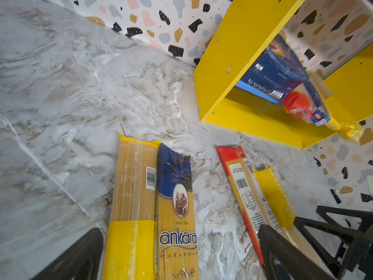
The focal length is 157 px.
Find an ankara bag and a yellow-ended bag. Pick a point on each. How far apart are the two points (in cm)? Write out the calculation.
Ankara bag: pixel (176, 217), depth ~ 26.6 cm
Yellow-ended bag: pixel (132, 198), depth ~ 25.1 cm
Difference across the image ~ 7.7 cm
Depth difference = 26.6 - 25.1 = 1.5 cm
Total distance = sqrt(difference across the image**2 + depth difference**2) = sqrt(7.7**2 + 1.5**2) = 7.8 cm
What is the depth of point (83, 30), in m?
0.414
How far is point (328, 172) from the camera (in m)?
0.670
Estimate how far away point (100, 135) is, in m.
0.304
